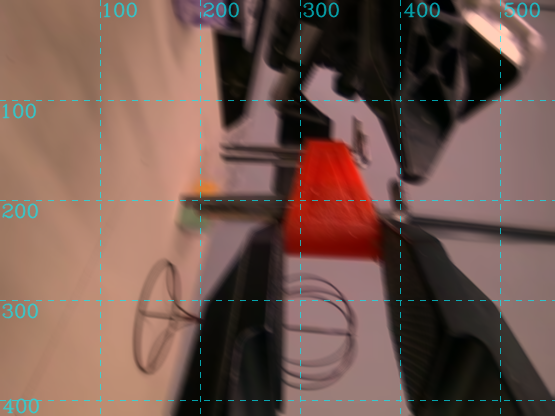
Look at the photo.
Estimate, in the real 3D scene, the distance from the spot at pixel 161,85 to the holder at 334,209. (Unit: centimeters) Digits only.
41.1
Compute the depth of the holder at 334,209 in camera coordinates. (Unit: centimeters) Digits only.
10.0
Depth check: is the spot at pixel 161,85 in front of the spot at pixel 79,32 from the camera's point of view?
no
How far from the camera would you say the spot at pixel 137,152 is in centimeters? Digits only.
38.6
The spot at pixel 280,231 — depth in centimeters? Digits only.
9.0
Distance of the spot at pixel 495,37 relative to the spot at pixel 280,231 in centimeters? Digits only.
10.1
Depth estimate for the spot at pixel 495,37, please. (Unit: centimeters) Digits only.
11.5
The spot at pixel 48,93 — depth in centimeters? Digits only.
22.4
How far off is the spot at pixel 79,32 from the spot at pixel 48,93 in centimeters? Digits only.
6.3
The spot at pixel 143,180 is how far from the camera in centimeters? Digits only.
41.0
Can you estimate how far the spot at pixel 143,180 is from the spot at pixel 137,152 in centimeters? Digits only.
3.8
